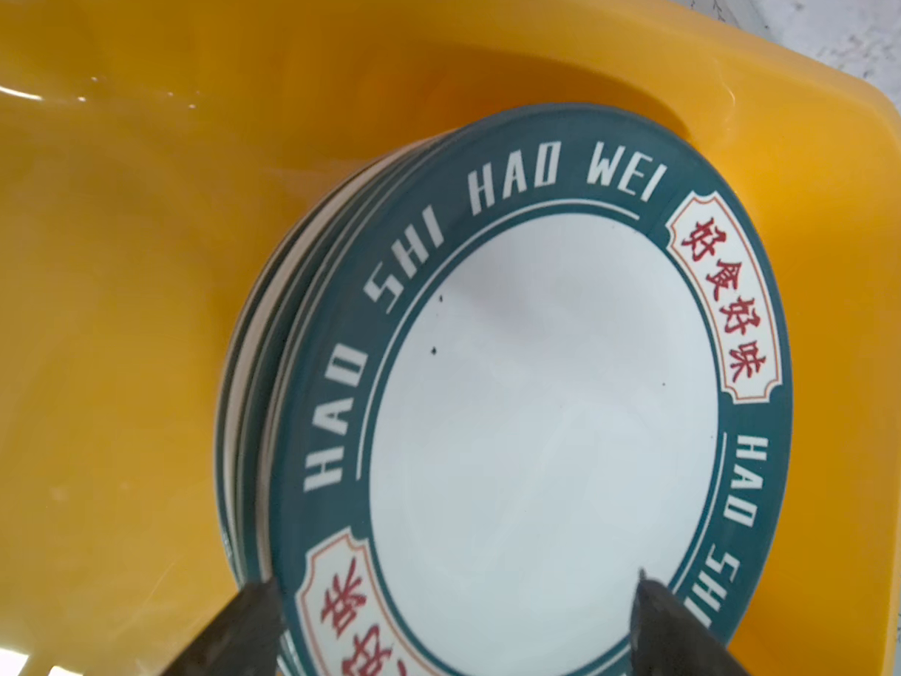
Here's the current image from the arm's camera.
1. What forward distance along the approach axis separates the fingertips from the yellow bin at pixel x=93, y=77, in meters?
0.080 meters
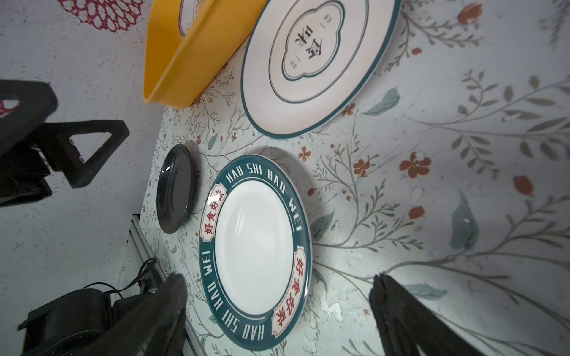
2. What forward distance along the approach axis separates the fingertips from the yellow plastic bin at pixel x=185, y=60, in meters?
0.258 meters
